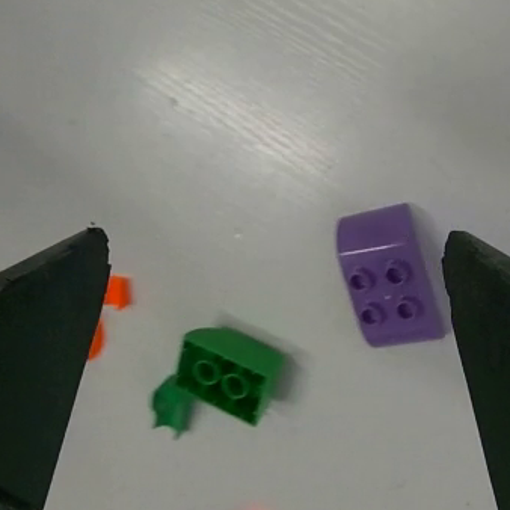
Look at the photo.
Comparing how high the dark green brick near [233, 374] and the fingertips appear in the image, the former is lower.
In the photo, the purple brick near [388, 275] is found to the right of the gripper.
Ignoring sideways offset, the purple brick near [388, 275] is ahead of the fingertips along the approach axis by 0.05 metres.
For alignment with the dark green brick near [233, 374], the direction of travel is left.
